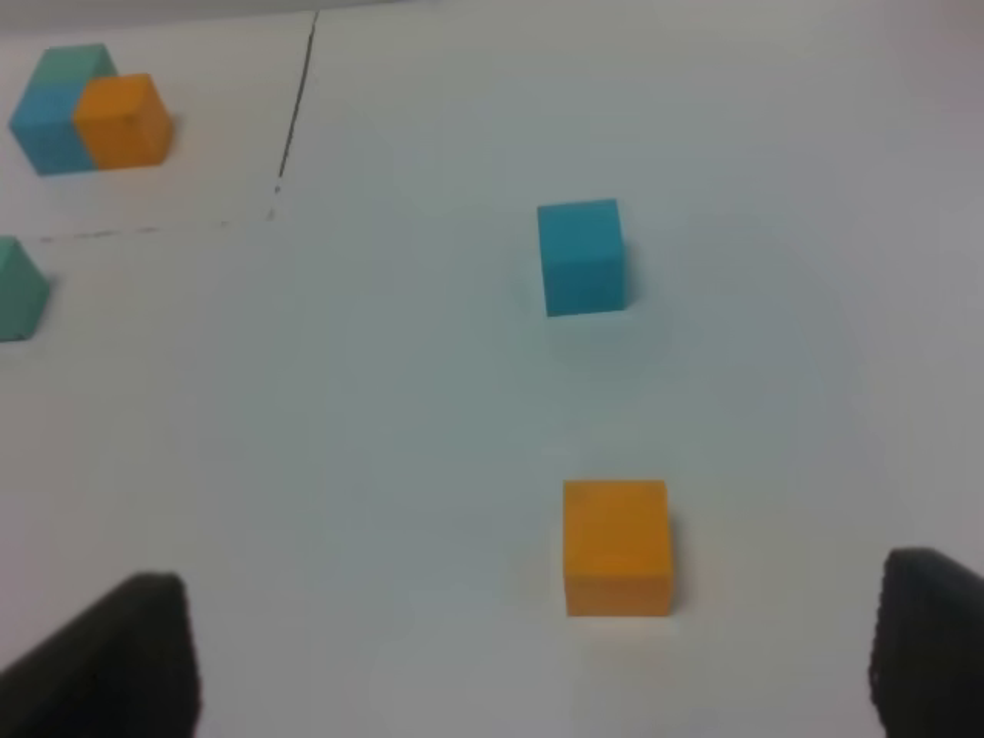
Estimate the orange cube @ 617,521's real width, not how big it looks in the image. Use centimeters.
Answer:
3.9 cm
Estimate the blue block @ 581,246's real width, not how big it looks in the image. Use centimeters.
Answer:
4.0 cm
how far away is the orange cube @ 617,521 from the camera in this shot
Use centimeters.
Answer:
35.3 cm
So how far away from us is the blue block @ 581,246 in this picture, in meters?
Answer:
0.447 m
